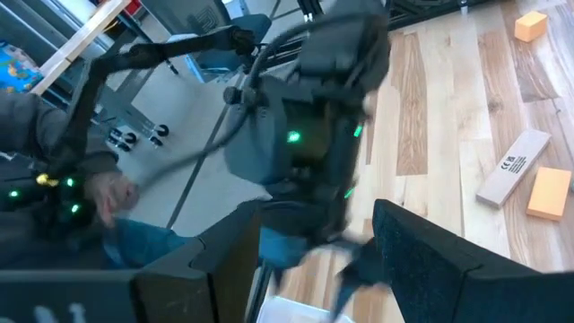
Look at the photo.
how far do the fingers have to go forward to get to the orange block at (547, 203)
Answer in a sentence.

Along the tool axis, the orange block at (547, 203) sits beyond the tool tip by 20.0 centimeters.

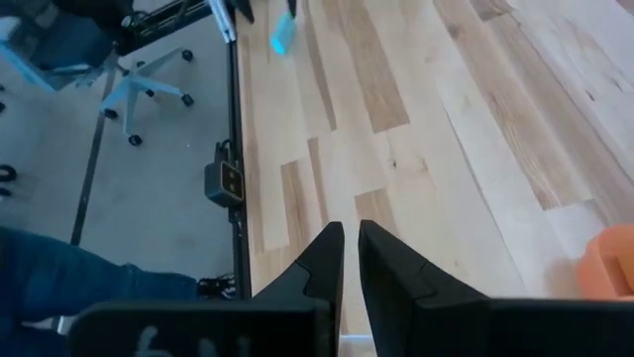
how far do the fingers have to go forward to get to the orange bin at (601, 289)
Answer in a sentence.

Along the tool axis, the orange bin at (601, 289) sits beyond the tool tip by 9.4 centimeters.

